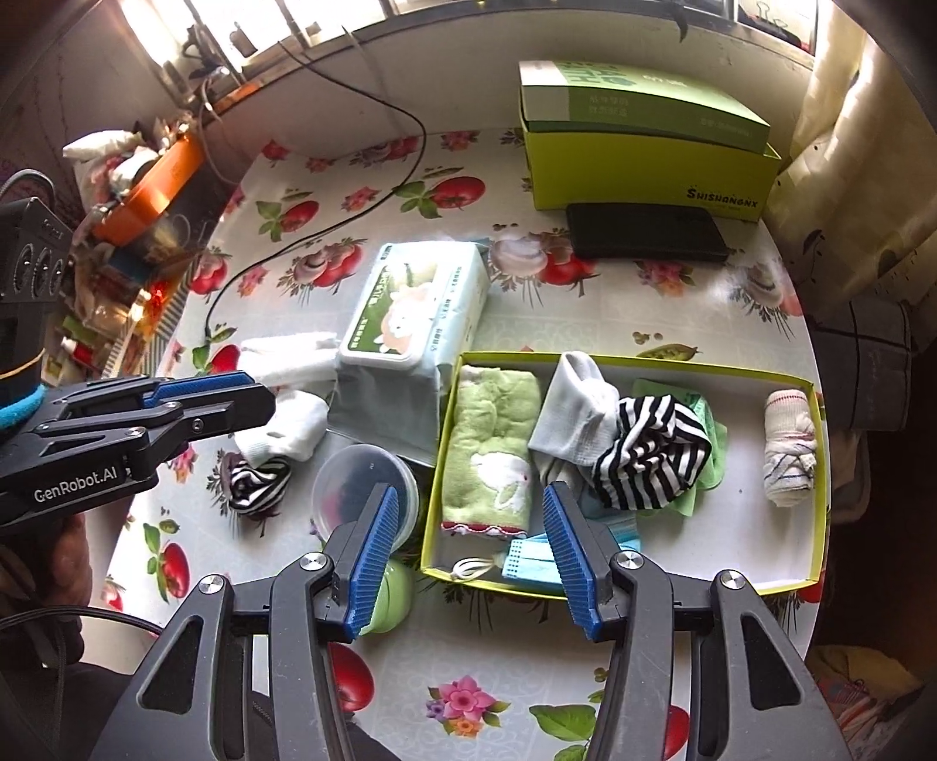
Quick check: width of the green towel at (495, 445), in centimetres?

Approximately 5.2 cm.

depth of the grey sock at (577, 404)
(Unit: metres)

I'd estimate 0.192 m.

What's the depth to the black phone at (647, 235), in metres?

0.288 m from the camera.

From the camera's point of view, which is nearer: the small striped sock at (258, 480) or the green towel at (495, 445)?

Looks like the green towel.

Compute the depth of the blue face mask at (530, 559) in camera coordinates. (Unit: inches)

I'd say 7.5 in.

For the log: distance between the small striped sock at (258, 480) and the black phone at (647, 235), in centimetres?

Around 41.5 cm, point to point.

